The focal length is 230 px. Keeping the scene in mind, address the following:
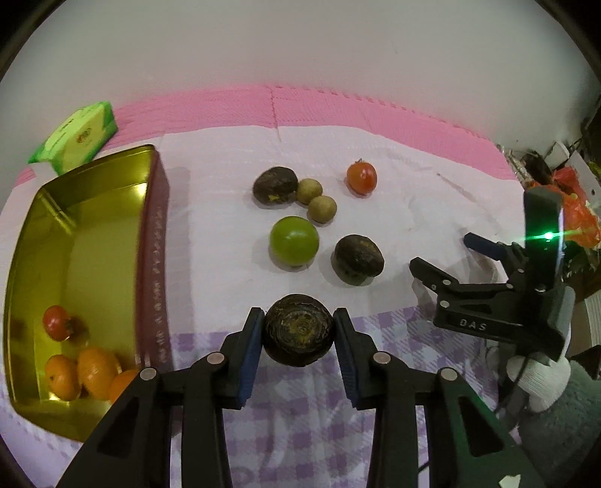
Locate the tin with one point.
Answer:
(75, 240)

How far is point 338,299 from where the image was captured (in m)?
0.18

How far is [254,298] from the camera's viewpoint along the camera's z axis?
0.548ft

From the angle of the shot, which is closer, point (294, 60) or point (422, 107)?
point (294, 60)

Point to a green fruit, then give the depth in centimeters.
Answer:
(294,241), 16.0 centimeters

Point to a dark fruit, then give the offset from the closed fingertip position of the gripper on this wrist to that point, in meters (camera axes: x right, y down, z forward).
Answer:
(298, 335), offset (0.000, 0.003, -0.025)

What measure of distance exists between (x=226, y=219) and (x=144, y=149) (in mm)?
108

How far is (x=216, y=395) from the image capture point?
0.06m

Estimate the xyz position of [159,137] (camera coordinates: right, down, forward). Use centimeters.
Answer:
(-18.5, -15.7, 23.8)

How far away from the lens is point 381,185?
0.25 meters

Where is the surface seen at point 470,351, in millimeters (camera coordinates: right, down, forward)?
(166, 93, 164)

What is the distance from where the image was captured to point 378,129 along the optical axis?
31.4 centimetres

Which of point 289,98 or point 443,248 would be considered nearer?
point 443,248

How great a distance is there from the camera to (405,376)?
0.210ft

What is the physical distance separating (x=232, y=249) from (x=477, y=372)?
25.9 centimetres

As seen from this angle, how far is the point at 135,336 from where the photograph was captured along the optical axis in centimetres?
9.4

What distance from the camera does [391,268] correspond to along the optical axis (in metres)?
0.20

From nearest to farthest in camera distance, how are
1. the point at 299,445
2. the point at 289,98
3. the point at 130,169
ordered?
the point at 299,445 < the point at 130,169 < the point at 289,98

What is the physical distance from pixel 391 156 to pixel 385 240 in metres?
0.14

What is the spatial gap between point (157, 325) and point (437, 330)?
22.5cm
